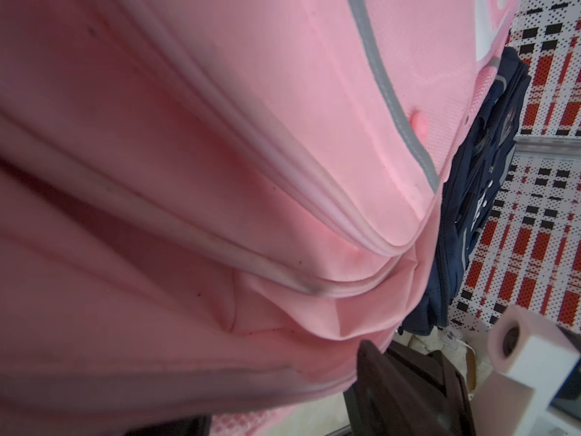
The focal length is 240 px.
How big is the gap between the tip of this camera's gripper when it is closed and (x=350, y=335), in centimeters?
4.8

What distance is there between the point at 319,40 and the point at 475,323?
0.77 m

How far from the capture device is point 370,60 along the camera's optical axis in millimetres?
87

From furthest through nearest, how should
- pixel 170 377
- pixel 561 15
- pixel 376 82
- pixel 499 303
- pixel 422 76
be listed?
pixel 499 303
pixel 561 15
pixel 422 76
pixel 376 82
pixel 170 377

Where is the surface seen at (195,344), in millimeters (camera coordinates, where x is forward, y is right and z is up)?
(72, -28, -35)

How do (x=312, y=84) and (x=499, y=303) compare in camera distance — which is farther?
(x=499, y=303)

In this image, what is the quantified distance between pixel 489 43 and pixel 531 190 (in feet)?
2.36

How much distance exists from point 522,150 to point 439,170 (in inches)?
30.94

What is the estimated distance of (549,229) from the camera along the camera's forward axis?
618 mm

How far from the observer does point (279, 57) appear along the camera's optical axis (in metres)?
0.07

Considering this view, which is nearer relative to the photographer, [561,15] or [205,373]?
[205,373]

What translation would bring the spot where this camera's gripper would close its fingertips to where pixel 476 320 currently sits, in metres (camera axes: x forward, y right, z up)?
(0.526, 0.464, -0.188)

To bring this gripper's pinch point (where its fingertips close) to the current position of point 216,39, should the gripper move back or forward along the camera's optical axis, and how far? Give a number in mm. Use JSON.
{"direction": "back", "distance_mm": 39}

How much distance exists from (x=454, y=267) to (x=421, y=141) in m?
0.28

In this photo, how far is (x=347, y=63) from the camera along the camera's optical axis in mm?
82

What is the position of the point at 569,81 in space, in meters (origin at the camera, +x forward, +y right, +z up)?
(0.542, 0.606, 0.279)

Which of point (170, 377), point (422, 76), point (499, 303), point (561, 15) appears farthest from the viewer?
point (499, 303)

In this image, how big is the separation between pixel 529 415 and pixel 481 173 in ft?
1.03

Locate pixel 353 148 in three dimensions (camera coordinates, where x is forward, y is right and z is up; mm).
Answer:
(97, 25, 26)

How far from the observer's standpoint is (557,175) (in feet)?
2.13

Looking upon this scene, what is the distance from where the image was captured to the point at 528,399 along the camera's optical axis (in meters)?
0.12

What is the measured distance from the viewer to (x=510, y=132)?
0.45 m

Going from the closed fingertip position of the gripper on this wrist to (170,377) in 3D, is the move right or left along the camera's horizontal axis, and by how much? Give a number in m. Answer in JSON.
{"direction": "left", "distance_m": 0.029}

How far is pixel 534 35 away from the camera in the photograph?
0.51 meters

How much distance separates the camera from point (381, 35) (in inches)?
3.71

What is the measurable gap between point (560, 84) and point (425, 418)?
818 millimetres

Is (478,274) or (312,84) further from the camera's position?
(478,274)
